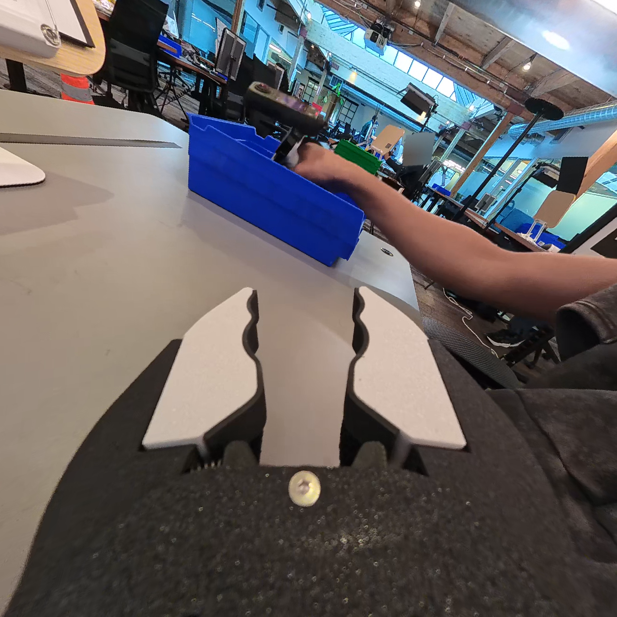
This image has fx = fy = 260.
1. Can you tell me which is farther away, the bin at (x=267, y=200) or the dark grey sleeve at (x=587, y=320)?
the bin
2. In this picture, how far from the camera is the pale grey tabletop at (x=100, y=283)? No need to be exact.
about 212mm
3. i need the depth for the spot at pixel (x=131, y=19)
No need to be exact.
about 1951mm
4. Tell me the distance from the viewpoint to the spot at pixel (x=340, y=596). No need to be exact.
about 38mm
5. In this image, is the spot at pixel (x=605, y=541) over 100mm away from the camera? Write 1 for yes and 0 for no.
1
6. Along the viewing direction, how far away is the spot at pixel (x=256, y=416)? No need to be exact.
about 72mm
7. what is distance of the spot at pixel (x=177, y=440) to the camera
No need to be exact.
about 61mm
